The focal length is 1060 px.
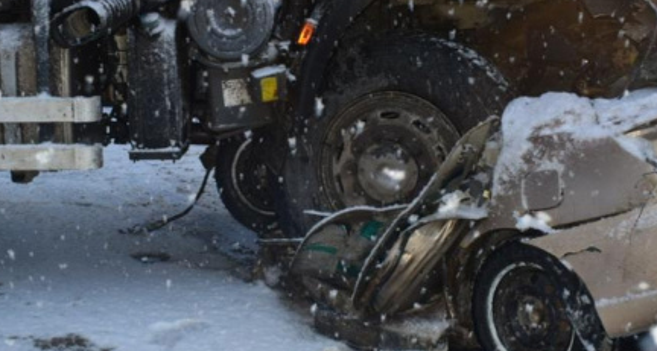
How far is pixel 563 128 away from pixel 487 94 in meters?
1.07

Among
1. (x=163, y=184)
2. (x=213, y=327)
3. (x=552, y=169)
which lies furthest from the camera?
(x=163, y=184)

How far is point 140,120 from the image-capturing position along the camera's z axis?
5288 millimetres

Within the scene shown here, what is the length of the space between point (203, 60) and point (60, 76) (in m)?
0.74

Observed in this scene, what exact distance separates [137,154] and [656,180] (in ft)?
8.80

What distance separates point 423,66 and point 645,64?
3.61 feet

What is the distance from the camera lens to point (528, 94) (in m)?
5.61

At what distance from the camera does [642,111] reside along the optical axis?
12.8 ft

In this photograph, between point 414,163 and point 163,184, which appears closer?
point 414,163

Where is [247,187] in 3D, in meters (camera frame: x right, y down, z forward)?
(-0.51, 0.08, 6.59)

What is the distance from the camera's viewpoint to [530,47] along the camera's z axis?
217 inches

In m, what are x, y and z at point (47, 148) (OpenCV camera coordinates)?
(-1.38, -0.13, 5.19)

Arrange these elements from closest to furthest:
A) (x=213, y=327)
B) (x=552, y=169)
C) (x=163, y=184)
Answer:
(x=552, y=169), (x=213, y=327), (x=163, y=184)

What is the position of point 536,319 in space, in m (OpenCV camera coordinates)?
(0.78, 0.55, 4.06)

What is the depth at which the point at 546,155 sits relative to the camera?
4.01 meters

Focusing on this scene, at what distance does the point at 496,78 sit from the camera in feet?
16.7

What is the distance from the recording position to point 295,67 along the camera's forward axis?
5.30 m

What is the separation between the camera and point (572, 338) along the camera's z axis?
392cm

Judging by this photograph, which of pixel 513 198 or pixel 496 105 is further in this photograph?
pixel 496 105

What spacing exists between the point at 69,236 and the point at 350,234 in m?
2.47

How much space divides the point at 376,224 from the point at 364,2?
1.09m

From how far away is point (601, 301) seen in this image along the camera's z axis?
375cm
